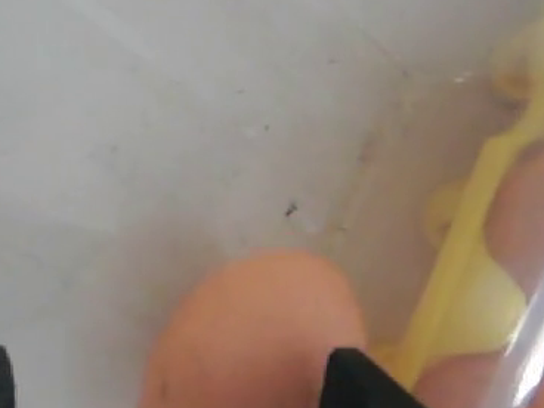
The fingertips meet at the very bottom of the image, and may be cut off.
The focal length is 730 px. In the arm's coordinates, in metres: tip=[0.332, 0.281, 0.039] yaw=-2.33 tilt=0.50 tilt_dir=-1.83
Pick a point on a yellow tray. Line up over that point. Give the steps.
Yellow tray: pixel (473, 280)
Spot straight below the gripper: (94, 334)
Gap right in the picture ≈ 0.072 m
Gap up in the picture ≈ 0.013 m
Picture right, in the arm's axes = (cos(yaw), sin(yaw)) = (cos(-2.33), sin(-2.33)) = (-0.688, -0.725)
Picture up, in the arm's axes = (-sin(yaw), cos(yaw)) = (0.725, -0.688)
Move = gap right * picture right + gap up * picture up = 0.072 * (-0.688, -0.725) + 0.013 * (0.725, -0.688) = (-0.040, -0.061) m
Goal = tip + move = (0.332, 0.281) + (-0.040, -0.061) = (0.292, 0.220) m
Distance to move = sqrt((-0.040)^2 + (-0.061)^2) = 0.073 m
Already lined up (within 0.02 m)? 0.073 >= 0.02, so no
